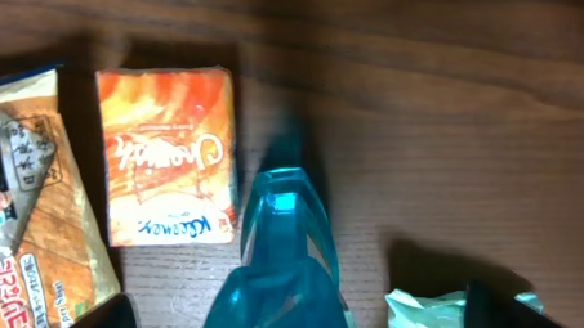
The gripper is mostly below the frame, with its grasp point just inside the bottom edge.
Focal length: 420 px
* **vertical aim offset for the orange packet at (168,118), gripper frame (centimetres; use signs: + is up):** 2
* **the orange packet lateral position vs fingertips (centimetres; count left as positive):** 5
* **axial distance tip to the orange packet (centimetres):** 8
